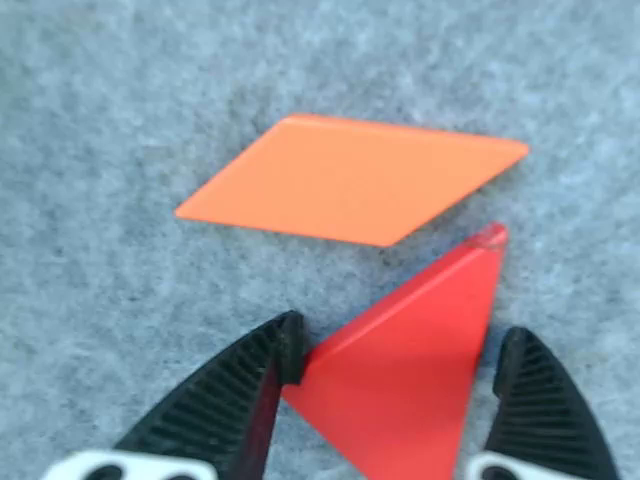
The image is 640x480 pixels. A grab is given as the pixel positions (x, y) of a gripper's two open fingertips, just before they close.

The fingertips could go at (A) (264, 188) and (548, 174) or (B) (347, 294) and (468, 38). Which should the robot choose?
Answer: B

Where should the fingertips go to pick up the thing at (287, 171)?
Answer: [[333, 275], [359, 57]]

